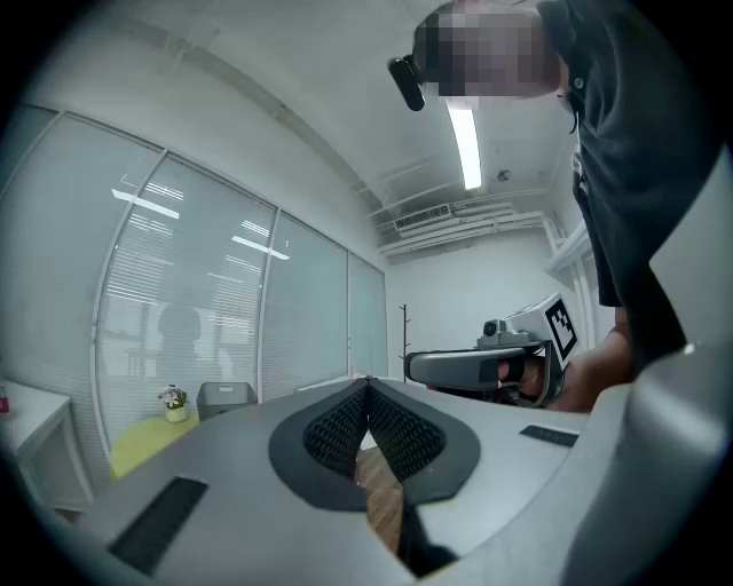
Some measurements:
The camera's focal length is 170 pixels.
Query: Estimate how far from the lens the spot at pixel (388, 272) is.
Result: Around 324.8 cm.
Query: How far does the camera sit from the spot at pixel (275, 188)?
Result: Close to 142.7 cm.
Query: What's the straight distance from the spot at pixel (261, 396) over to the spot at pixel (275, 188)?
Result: Looks like 186.2 cm.
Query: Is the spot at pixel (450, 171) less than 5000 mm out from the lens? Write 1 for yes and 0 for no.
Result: 1
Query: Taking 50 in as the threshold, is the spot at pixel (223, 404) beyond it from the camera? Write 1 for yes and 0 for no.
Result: 0
